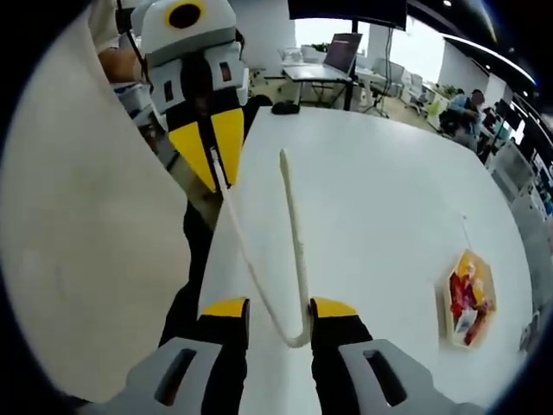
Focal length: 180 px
Quick one: depth of the white table seen at (380, 199)? -> Around 33.2cm.
The spot at pixel (390, 330) and the white table seen at (380, 199): distance? -> Around 24.9cm.
The spot at pixel (405, 292): less than 10cm from camera? (Y/N) -> N.
What distance is the spot at pixel (304, 179) from the camera at? -> 36.5cm.
Am I right that the spot at pixel (228, 151) is closer to the camera than the spot at pixel (390, 330), or not? (Y/N) -> Y.
Can you tell how far the spot at pixel (279, 116) is from the camera? -> I'd estimate 55.1cm.
Please report the distance between the lens and the spot at pixel (223, 274). -> 25.4cm from the camera.
